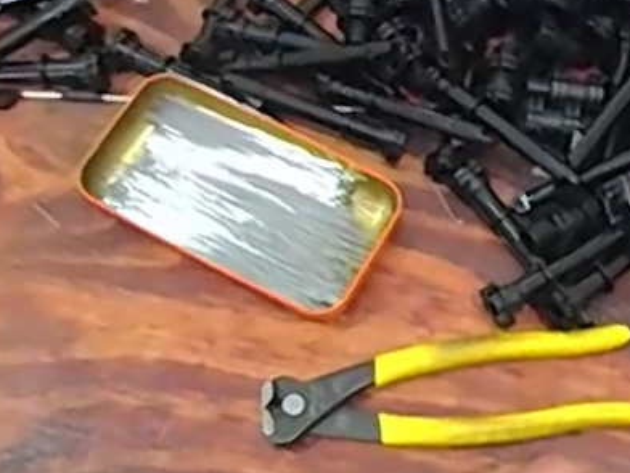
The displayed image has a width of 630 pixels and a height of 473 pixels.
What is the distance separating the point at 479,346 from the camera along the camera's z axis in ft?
1.457

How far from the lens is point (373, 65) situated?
0.492m

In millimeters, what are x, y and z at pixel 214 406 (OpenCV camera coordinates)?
(-45, 77, 458)

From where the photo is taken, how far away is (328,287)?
1.563ft

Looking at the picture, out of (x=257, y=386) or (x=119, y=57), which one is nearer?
(x=257, y=386)

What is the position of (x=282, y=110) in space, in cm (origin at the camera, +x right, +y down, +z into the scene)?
(-1.6, -6.3, 50.5)

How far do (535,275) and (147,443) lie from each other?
0.191 m

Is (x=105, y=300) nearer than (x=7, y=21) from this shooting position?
Yes

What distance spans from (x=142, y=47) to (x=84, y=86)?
0.118 ft

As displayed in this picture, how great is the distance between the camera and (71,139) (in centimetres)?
52.8

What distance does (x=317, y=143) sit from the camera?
50.1cm

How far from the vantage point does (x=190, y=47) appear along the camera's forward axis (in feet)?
1.716

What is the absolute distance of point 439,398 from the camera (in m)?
0.443

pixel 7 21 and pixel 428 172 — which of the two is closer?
pixel 428 172

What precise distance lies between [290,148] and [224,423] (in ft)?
0.455

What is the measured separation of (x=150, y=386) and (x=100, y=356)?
0.027 metres

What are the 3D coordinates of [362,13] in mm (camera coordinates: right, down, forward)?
(25, -115, 514)

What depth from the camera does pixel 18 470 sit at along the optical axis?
0.463 metres

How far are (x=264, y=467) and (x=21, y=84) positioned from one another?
0.239 metres

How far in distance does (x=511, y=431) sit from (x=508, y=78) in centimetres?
17.8

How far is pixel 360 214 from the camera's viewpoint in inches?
18.97
